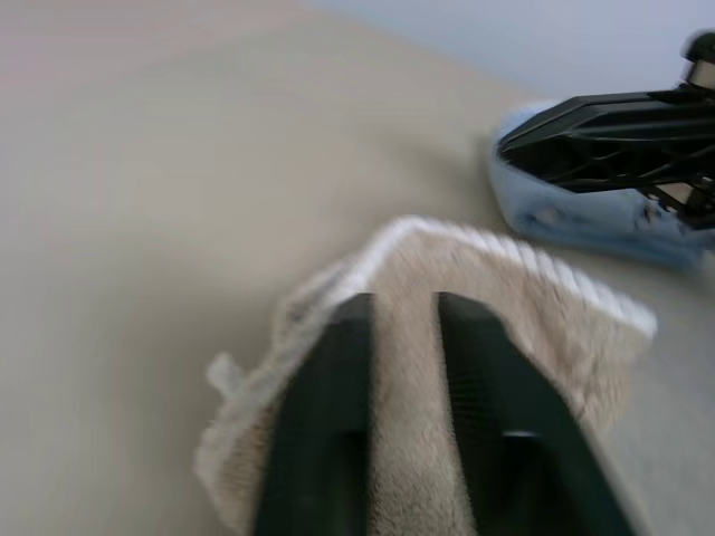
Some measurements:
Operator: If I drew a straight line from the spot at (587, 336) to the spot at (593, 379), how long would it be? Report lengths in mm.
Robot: 13 mm
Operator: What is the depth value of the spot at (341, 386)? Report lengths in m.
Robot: 0.067 m
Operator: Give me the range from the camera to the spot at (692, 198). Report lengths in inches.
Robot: 6.1 in
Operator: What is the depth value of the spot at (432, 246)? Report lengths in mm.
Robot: 151 mm
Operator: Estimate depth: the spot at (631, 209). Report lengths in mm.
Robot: 260 mm
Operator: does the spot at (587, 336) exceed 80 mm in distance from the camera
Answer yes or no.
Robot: Yes
